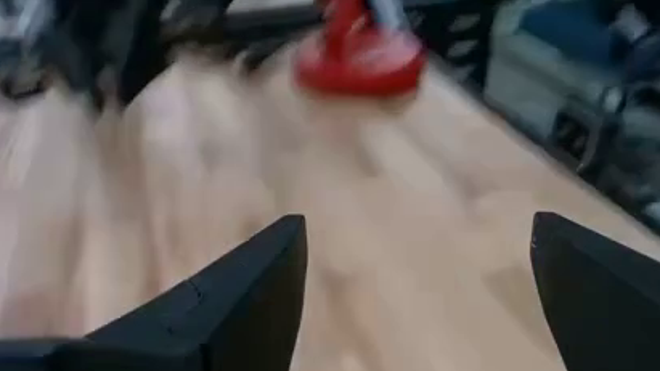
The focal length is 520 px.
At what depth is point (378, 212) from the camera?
1.263 feet

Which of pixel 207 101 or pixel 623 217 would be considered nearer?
pixel 623 217

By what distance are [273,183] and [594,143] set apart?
0.828 feet

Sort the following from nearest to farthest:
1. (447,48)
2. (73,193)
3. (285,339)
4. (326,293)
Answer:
(285,339) < (326,293) < (73,193) < (447,48)

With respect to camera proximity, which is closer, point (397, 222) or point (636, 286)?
point (636, 286)

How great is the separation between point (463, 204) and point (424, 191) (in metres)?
0.03

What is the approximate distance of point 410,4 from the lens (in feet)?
2.48

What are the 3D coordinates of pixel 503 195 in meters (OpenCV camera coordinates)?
(0.136, 0.008, 0.397)

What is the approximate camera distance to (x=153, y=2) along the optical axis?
1.316ft

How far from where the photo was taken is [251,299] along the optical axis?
7.3 cm

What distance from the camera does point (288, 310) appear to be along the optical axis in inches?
3.60

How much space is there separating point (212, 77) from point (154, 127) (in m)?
0.12

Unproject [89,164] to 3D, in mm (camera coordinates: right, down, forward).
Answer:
(-198, -18, 450)

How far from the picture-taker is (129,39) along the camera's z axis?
40.2 centimetres

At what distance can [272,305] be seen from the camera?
82 mm

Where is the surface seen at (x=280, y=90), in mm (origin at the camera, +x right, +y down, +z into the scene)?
(-52, -102, 560)

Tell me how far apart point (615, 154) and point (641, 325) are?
14.17 inches

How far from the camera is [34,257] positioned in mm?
361

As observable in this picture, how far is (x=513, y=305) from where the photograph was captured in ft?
1.01

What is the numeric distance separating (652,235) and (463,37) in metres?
0.54

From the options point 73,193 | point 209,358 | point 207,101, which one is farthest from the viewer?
point 207,101

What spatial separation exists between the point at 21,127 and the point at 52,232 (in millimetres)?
178

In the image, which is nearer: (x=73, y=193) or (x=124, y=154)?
(x=73, y=193)
